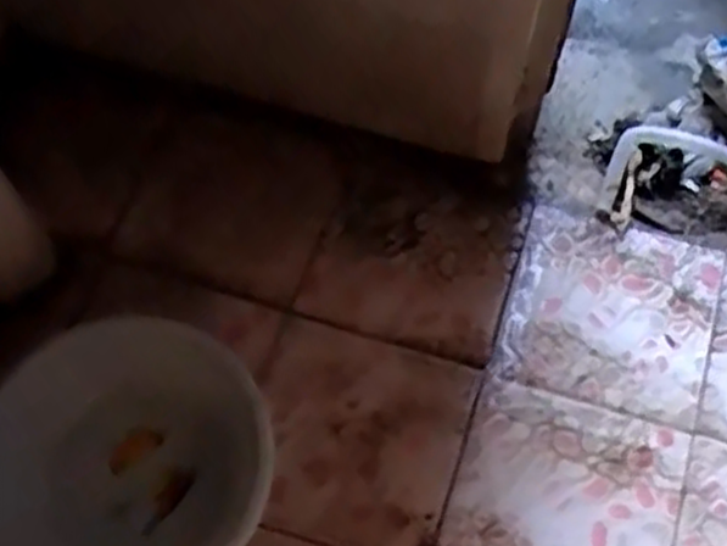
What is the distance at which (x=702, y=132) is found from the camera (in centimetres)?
151.7

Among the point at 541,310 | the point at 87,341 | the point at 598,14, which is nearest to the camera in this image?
the point at 87,341

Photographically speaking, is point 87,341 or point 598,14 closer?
point 87,341

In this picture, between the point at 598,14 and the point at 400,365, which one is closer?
the point at 400,365

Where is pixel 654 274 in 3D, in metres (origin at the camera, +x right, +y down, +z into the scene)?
(0.432, 0.003, 1.436)

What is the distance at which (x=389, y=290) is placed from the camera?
1439 mm

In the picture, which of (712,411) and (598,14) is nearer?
(712,411)

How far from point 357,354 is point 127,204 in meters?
0.463

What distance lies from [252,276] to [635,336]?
56.5cm

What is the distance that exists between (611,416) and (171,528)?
0.606 meters

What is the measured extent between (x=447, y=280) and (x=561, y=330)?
0.180 metres

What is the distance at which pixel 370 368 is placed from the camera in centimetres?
136.1

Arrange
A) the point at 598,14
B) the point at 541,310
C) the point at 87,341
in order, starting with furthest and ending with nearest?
the point at 598,14
the point at 541,310
the point at 87,341

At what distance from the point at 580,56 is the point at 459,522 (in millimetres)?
826

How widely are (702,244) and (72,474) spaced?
956mm

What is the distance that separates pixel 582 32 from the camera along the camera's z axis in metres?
1.725

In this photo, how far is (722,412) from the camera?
1.343 meters

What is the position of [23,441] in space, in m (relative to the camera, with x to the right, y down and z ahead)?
(-0.435, 0.216, 1.265)

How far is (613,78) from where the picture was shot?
159.8 cm

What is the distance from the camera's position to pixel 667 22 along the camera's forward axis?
1.723 metres

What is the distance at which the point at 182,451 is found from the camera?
1296 millimetres

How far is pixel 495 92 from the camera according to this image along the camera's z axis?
4.465 ft

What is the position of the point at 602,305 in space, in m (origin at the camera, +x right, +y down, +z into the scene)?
(0.348, 0.047, 1.412)
